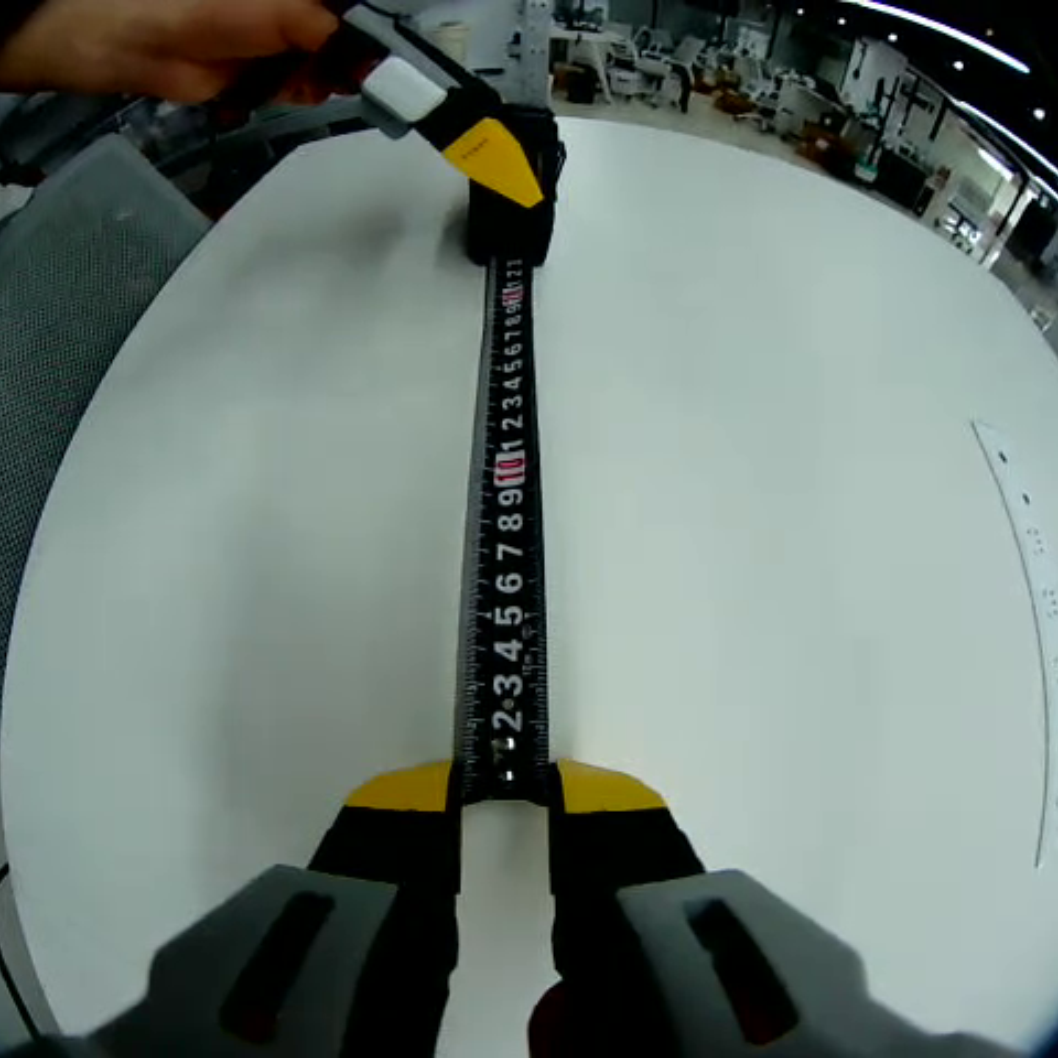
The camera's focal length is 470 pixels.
Q: gripper aperture needed for the tape measure, in cm?
A: 2.3 cm
Q: Camera-to-tape measure range, in cm?
A: 11.4 cm
